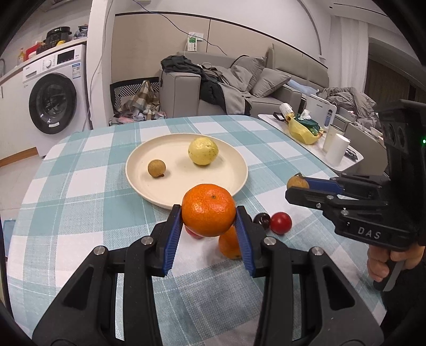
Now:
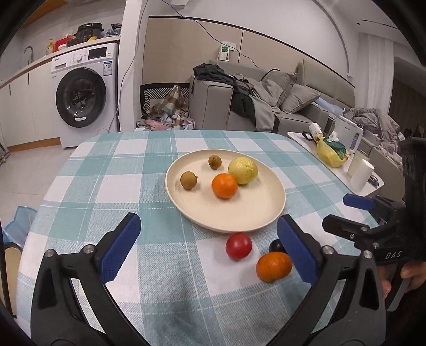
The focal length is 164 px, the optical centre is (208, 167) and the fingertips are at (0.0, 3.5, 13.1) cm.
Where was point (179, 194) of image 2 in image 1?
[140, 179]
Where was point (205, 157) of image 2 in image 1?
[165, 142]
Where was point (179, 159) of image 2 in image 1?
[140, 146]
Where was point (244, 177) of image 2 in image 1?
[207, 157]
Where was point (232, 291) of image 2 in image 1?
[196, 271]
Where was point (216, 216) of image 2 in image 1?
[176, 196]
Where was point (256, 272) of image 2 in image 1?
[218, 249]
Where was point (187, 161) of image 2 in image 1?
[148, 147]
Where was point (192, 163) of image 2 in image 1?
[152, 149]
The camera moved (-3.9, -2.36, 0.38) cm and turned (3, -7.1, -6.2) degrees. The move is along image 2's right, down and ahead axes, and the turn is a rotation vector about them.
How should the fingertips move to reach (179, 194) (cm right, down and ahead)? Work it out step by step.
Same point in image 1: (140, 179)
Lens distortion: too large to triangulate
Estimated depth ≈ 29.6 cm
Right of the camera ≈ -5.4 cm
Down from the camera ≈ 5.0 cm
From the fingertips = (right, down, depth) - fingertips = (-5.4, 5.0, 29.6) - (0.0, 3.5, 13.1) = (-5.4, 1.5, 16.5) cm
Between the fingers? no
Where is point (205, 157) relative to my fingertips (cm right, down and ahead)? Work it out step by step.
Same point in image 1: (165, 142)
Lens distortion: small
Corrected for the turn = (165, 142) rotated by (-3, 7.1, 6.2) degrees = (189, 148)
Disparity in x = 189 - 205 = -16 px
Pixels from centre = 189 - 208 = -19 px
Depth = (focal length * move right - pixels from centre * move ahead) / disparity = (164 * (-3.9) - (-19) * 0.38) / (-16) = (-639.6 - (-7.22)) / (-16) = -632.38 / (-16) = 39.5 cm
Right of the camera ≈ -0.9 cm
Down from the camera ≈ -2.4 cm
From the fingertips = (right, down, depth) - fingertips = (-0.9, -2.4, 39.5) - (0.0, 3.5, 13.1) = (-0.9, -5.9, 26.4) cm
Between the fingers? no
